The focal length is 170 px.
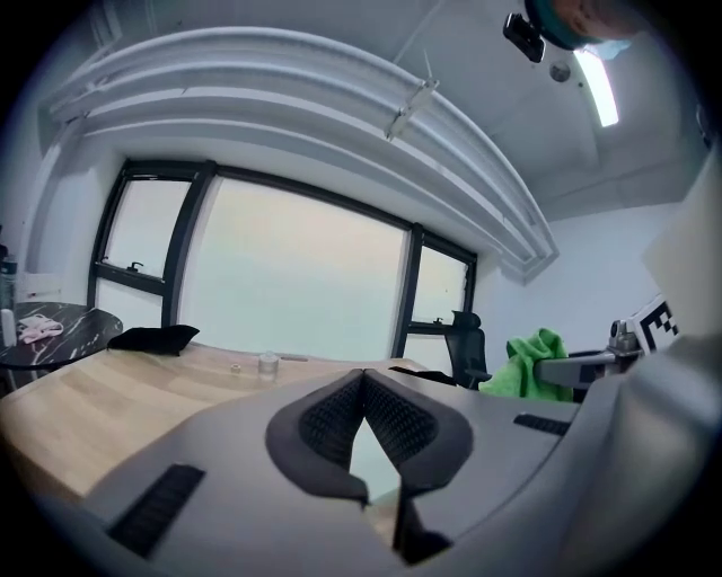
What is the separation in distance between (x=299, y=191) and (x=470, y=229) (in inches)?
53.22

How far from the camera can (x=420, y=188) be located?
1033 millimetres

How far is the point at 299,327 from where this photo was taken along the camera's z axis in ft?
3.55

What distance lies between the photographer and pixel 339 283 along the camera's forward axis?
46.39 inches

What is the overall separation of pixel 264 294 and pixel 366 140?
1132 millimetres

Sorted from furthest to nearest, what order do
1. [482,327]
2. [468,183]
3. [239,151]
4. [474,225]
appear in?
[482,327] → [474,225] → [468,183] → [239,151]

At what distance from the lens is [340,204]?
3.731 feet

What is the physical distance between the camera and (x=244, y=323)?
3.149ft

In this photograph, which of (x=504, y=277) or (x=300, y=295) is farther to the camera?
(x=504, y=277)

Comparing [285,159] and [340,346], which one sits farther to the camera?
[340,346]

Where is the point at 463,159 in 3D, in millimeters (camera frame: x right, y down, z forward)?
(595, -756, 763)

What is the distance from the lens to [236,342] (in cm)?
93.9

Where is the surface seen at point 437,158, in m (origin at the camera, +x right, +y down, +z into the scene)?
(0.449, -0.771, 0.810)

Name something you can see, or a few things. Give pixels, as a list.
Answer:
- small clear jar (269, 363)

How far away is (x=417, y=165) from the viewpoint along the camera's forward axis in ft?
3.04

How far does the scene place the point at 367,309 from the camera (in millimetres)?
1256

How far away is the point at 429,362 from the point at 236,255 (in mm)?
1758

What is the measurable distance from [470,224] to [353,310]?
119.5 cm
